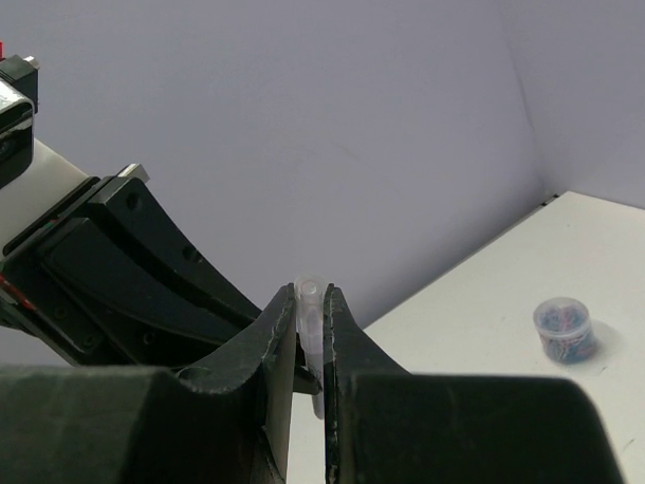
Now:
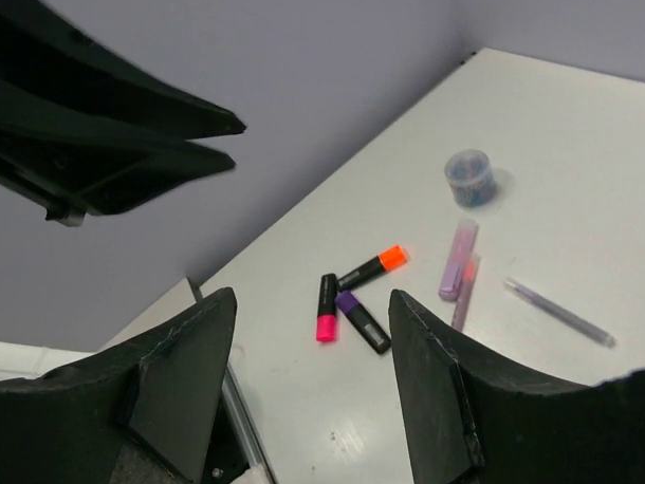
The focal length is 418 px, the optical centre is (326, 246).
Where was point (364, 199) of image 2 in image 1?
[434, 337]
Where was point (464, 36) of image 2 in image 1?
[544, 179]
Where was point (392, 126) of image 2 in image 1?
[467, 261]
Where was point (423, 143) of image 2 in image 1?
[503, 282]
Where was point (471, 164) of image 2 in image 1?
[565, 314]
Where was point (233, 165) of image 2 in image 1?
moved
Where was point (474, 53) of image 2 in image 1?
[556, 196]
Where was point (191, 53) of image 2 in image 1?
[275, 175]
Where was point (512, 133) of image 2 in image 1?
[610, 283]
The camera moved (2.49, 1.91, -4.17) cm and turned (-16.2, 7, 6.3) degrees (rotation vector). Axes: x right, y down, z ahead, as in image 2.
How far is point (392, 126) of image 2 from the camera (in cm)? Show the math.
Match in image 1: (467, 261)
Lens distortion: small
With the camera's turn undone = (467, 261) rotated by (16.2, -7, -6.3) degrees = (410, 129)
Disparity in x = 410 - 392 = 18 px
Pixels from centre = 410 - 326 = 84 px
Depth = (focal length * move right - pixels from centre * move ahead) / disparity = (418 * 2.49 - 84 * (-4.17)) / 18 = (1040.82 - (-350.28)) / 18 = 1391.1 / 18 = 77.3 cm
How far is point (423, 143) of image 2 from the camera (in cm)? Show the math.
Match in image 1: (503, 282)
Lens distortion: small
With the camera's turn undone = (503, 282) rotated by (16.2, -7, -6.3) degrees = (445, 147)
Disparity in x = 445 - 423 = 22 px
Pixels from centre = 445 - 326 = 119 px
Depth = (focal length * move right - pixels from centre * move ahead) / disparity = (418 * 2.49 - 119 * (-4.17)) / 22 = (1040.82 - (-496.23)) / 22 = 1537.05 / 22 = 69.9 cm
